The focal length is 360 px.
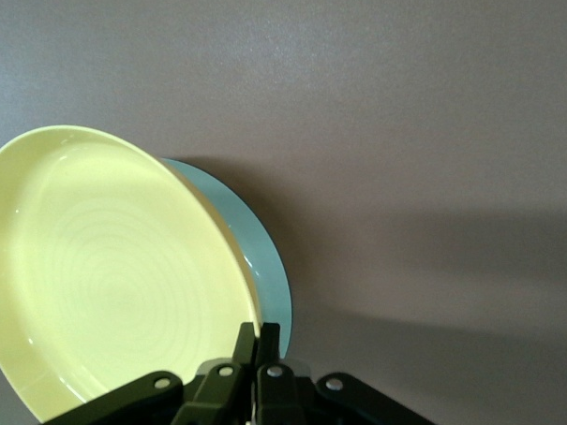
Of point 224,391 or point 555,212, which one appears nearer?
point 224,391

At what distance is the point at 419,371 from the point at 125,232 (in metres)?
0.173

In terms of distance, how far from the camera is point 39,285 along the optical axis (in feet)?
0.701

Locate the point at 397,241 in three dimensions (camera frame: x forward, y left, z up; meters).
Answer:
(0.185, -0.059, -0.015)

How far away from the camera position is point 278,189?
0.201 m

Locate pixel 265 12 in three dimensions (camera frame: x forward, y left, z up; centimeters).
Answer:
(18.6, 0.9, 10.3)

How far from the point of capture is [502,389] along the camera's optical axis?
0.181m

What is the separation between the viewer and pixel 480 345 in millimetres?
181

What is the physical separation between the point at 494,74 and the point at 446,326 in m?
0.123

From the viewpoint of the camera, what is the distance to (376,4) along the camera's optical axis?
168mm

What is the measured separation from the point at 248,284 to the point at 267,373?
0.040 meters

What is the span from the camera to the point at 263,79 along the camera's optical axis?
193 millimetres

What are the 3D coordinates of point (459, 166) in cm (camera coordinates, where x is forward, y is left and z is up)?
(16.9, -8.3, 2.2)

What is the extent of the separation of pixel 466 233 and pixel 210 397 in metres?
0.137

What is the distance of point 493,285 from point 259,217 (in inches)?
4.93

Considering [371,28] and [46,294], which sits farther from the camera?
[46,294]

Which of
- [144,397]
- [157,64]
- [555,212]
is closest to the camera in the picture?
[144,397]

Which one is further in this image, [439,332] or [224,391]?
[439,332]

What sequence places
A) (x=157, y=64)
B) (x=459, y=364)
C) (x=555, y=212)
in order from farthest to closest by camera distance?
(x=157, y=64), (x=459, y=364), (x=555, y=212)

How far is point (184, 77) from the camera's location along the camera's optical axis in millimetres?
207

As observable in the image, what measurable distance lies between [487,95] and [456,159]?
3.1 centimetres

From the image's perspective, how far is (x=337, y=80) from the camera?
0.181 meters

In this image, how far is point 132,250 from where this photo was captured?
18.8 centimetres
